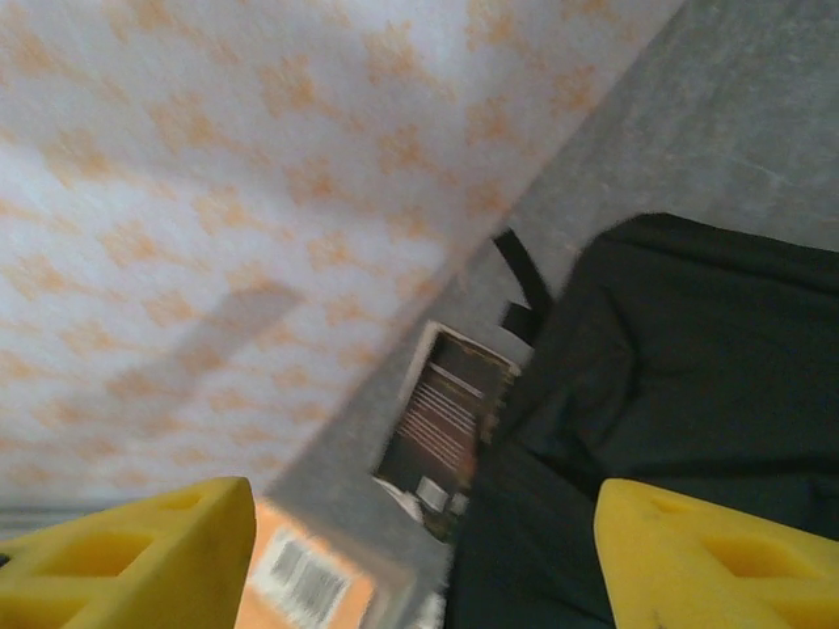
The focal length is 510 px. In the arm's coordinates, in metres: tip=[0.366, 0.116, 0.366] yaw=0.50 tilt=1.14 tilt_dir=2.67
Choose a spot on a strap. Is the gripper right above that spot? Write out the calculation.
Strap: pixel (522, 321)
Where the gripper would land: right of the picture
Error right in the picture ≈ -0.222 m
Error up in the picture ≈ 0.178 m
Picture right, in the arm's axes = (cos(yaw), sin(yaw)) = (cos(0.50), sin(0.50)) = (0.878, 0.479)
Picture up, in the arm's axes = (-sin(yaw), cos(yaw)) = (-0.479, 0.878)
Move = error right × picture right + error up × picture up = -0.222 × (0.878, 0.479) + 0.178 × (-0.479, 0.878) = (-0.280, 0.050) m
Target = tip + move = (0.366, 0.116) + (-0.280, 0.050) = (0.086, 0.166) m
Distance to move = √((-0.280)² + 0.050²) = 0.284 m
Lined up (within 0.02 m)? 0.284 ≥ 0.02, so no
